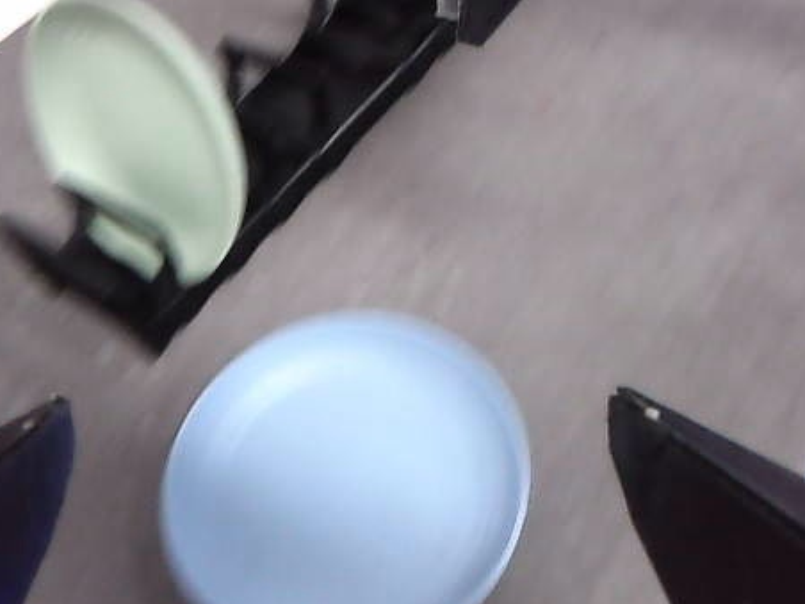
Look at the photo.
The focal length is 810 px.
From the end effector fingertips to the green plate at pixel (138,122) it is 44 cm.
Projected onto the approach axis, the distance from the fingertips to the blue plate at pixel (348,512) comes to 25 cm.
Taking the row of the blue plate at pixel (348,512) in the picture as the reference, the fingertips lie above it.
